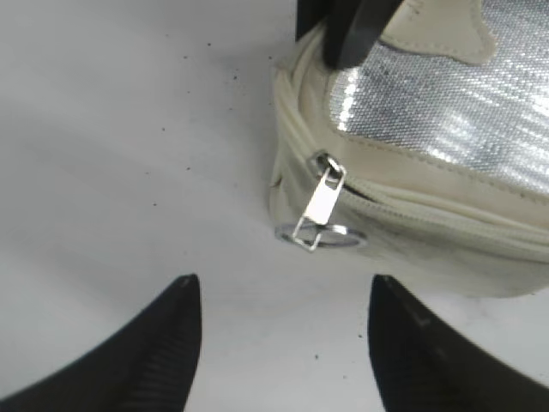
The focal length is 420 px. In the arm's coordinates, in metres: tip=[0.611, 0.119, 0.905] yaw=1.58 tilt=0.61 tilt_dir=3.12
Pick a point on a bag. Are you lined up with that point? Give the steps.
Bag: pixel (413, 156)
Going straight down, the gripper lands at: (273, 299)
Offset right in the image ≈ 0.044 m
Offset up in the image ≈ 0.049 m
Image right, in the arm's axes = (cos(yaw), sin(yaw)) = (cos(1.58), sin(1.58)) = (-0.009, 1.000)
Image up, in the arm's axes = (-sin(yaw), cos(yaw)) = (-1.000, -0.009)
Move = offset right * image right + offset up * image up = 0.044 * (-0.009, 1.000) + 0.049 * (-1.000, -0.009) = (-0.049, 0.044) m
Target = tip + move = (0.611, 0.119) + (-0.049, 0.044) = (0.562, 0.163) m
Distance to move = sqrt((-0.049)^2 + 0.044^2) = 0.066 m
Lined up (within 0.02 m)? 0.066 >= 0.02, so no
